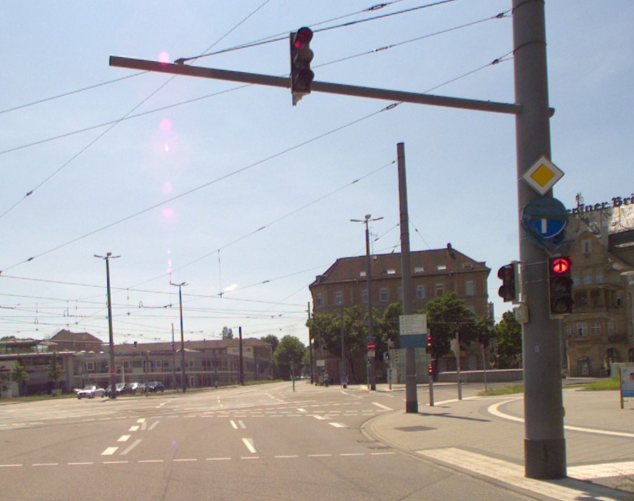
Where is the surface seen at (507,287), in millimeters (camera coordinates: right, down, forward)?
(2657, 614, 9533)

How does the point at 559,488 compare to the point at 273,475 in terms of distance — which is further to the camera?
the point at 273,475

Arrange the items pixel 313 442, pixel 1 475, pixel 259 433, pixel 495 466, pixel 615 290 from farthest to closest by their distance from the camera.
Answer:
pixel 615 290, pixel 259 433, pixel 313 442, pixel 495 466, pixel 1 475

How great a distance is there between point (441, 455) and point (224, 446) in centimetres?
473

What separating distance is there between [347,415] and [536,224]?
15.0 meters

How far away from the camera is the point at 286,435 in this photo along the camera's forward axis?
15834mm

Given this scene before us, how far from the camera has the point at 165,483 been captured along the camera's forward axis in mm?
8025

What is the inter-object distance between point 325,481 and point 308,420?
1229 centimetres

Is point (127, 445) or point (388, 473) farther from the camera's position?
point (127, 445)

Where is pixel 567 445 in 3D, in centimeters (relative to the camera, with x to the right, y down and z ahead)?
(469, 377, 1213)

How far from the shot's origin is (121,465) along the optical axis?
32.3 ft

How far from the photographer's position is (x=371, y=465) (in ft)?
34.3

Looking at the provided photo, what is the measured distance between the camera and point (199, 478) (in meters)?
8.51

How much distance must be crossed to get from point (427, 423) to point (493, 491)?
33.4ft

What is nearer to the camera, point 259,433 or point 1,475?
point 1,475

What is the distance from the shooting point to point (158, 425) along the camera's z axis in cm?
1862

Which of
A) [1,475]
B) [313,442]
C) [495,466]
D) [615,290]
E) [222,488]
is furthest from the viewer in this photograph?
[615,290]

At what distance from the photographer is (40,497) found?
6.75 m

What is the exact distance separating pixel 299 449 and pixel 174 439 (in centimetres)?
401

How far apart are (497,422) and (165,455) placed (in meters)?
10.0

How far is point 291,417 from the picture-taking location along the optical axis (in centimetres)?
2196

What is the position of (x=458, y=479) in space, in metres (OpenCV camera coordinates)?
(2.10, 3.41, 9.04)

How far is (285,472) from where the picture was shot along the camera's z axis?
9.29 m
